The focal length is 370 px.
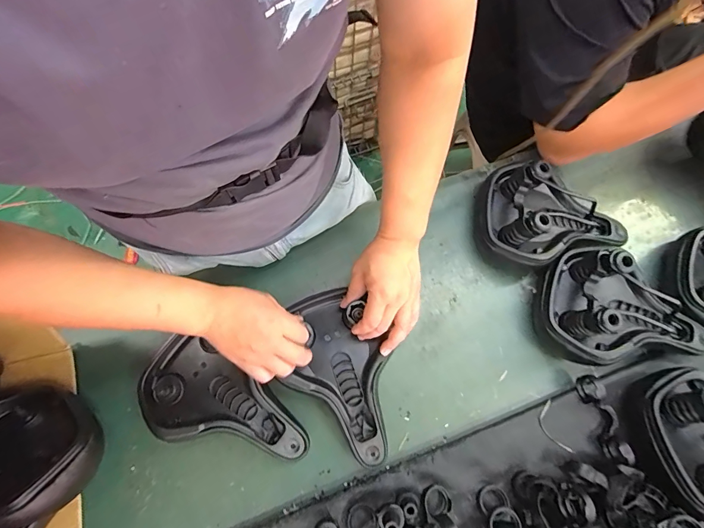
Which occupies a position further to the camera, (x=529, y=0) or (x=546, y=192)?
(x=546, y=192)

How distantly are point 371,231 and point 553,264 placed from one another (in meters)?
0.303

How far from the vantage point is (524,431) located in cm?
54.6

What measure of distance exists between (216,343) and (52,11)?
36.2 cm

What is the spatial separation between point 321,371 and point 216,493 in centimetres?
23.1

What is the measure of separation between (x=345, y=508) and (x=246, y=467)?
15.5 centimetres

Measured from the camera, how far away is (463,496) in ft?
1.670

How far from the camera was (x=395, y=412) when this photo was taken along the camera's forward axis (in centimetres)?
56.0

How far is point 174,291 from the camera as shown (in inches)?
15.74

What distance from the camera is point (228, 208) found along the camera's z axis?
13.86 inches

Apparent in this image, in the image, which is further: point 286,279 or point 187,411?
point 286,279

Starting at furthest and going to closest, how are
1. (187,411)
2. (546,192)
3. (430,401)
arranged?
1. (546,192)
2. (430,401)
3. (187,411)

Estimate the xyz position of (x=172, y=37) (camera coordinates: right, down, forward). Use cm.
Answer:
(-8.6, -10.8, 17.5)

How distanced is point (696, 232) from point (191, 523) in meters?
0.904

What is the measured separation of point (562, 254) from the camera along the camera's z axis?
0.576m

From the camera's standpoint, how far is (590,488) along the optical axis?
0.502 m

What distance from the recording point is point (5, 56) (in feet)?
0.470

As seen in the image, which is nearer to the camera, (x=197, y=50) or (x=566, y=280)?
(x=197, y=50)

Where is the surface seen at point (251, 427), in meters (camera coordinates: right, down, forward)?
(-0.140, 0.227, 0.508)

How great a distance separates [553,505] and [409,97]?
0.529 metres

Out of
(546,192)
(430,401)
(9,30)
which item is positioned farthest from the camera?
(546,192)

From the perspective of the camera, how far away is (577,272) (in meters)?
0.585

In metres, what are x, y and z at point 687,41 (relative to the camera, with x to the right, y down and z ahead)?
(0.758, -0.503, 0.827)
